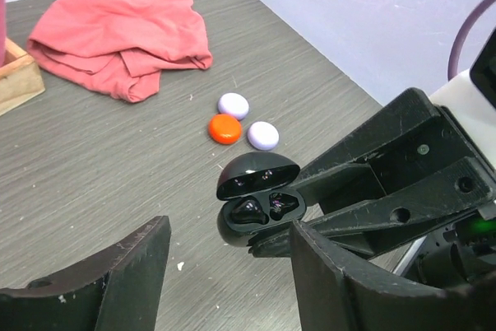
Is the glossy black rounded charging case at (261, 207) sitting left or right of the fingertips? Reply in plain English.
Right for the glossy black rounded charging case.
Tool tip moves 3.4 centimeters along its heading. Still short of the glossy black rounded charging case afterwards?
no
